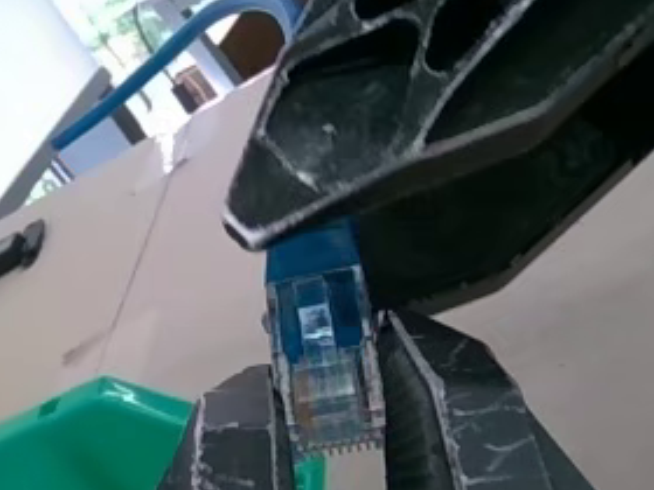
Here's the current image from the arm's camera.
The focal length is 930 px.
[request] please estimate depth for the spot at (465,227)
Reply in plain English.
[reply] Looks like 117 mm.
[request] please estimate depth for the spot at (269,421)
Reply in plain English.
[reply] Looks like 78 mm.
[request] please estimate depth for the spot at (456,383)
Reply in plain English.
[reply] Looks like 78 mm.
